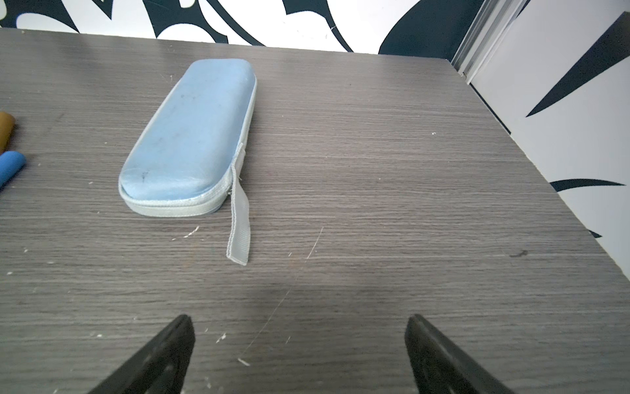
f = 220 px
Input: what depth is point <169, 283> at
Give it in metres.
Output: 0.144
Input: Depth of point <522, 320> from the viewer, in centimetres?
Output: 14.6
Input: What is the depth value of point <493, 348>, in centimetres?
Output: 13.5
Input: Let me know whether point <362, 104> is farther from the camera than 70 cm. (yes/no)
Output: No
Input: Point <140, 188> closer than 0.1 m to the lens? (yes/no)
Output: No
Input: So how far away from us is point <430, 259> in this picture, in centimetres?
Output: 16.6
